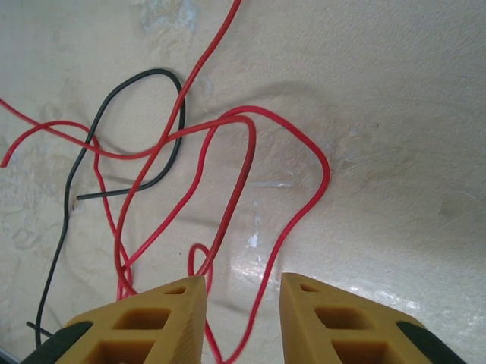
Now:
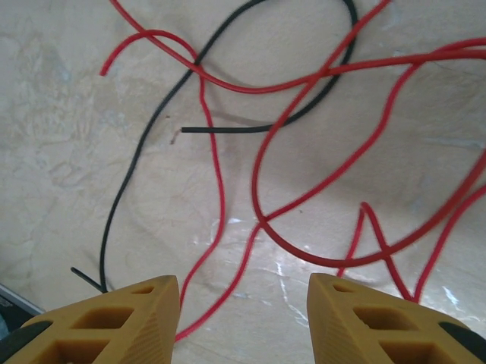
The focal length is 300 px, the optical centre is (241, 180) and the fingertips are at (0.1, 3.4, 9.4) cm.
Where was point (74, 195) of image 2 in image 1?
[31, 255]
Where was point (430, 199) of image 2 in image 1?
[263, 232]
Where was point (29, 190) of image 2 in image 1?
[1, 255]
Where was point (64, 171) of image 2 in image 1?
[22, 235]
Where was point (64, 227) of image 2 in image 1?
[27, 284]
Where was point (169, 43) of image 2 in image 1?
[65, 129]
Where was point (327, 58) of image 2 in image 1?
[164, 128]
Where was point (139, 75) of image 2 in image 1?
[60, 152]
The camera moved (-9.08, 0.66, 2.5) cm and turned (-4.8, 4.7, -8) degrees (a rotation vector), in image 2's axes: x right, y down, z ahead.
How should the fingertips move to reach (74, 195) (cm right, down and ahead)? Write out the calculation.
Match in image 1: (31, 255)
Lens distortion: small
Without the rotation = (31, 255) rotated by (4.8, -4.7, 8) degrees = (-12, 200)
Disparity in x = -12 − 74 = -86 px
Pixels from centre = -12 − 241 = -253 px
Depth = (focal length × move right − pixels from centre × move ahead) ÷ disparity = (300 × (-9.08) − (-253) × 2.5) ÷ (-86) = (-2724 − (-632.5)) ÷ (-86) = -2091.5 ÷ (-86) = 24.3 cm
Right of the camera = (x − centre x) × depth ÷ focal length = (74 − 241) × 24.3 ÷ 300 = -13.5 cm
Down from the camera = (y − centre y) × depth ÷ focal length = (195 − 180) × 24.3 ÷ 300 = 1.2 cm
From the fingertips = (right, down, depth) − fingertips = (-13.5, 1.2, 24.3) − (0.1, 3.4, 9.4) = (-13.6, -2.2, 14.9) cm
Would closing now pinch that exact spot? no
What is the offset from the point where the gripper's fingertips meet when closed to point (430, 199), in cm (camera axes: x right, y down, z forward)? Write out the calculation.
Match in image 1: (263, 232)
Lens distortion: small
Without the rotation = (263, 232) rotated by (4.8, -4.7, 8) degrees = (233, 207)
Disparity in x = 233 − 430 = -197 px
Pixels from centre = 233 − 241 = -8 px
Depth = (focal length × move right − pixels from centre × move ahead) ÷ disparity = (300 × (-9.08) − (-8) × 2.5) ÷ (-197) = (-2724 − (-20)) ÷ (-197) = -2704 ÷ (-197) = 13.7 cm
Right of the camera ≈ 8.8 cm
Down from the camera ≈ 0.9 cm
From the fingertips = (right, down, depth) − fingertips = (8.8, 0.9, 13.7) − (0.1, 3.4, 9.4) = (8.7, -2.5, 4.3) cm
Would closing now pinch that exact spot? no
